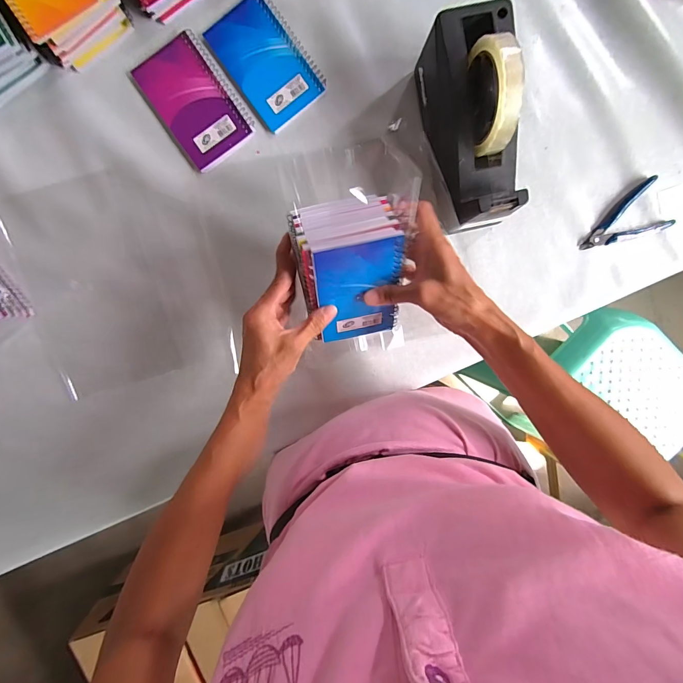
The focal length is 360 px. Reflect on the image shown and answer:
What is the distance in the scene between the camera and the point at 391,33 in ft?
1.408

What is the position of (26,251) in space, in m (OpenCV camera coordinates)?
(-0.377, -0.107, 0.428)

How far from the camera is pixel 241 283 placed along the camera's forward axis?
0.454 m

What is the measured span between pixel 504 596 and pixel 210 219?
45.7 centimetres

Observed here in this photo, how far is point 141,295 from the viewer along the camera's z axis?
1.465ft

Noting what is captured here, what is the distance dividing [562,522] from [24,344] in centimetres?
58.4

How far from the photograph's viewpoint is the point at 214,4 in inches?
16.76

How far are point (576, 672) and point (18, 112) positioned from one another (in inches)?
26.33

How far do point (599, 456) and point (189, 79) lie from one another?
57.8cm

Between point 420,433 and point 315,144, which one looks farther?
point 315,144

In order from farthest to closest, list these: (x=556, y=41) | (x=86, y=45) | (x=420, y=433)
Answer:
(x=556, y=41) → (x=86, y=45) → (x=420, y=433)

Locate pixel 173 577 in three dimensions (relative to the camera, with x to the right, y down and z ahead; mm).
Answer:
(-134, 189, 285)

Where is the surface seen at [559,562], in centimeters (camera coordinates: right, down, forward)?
(10.4, 10.5, 16.9)

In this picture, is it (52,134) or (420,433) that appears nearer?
(420,433)

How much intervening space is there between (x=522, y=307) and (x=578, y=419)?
0.214m

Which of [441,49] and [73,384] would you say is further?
[73,384]

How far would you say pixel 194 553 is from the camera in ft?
0.984

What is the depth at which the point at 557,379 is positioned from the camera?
0.309 meters

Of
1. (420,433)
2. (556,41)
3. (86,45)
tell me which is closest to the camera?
(420,433)

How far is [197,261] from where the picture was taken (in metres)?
0.448

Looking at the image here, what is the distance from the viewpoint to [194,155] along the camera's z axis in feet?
1.422

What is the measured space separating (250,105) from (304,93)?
67mm

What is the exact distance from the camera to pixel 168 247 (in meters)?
0.445
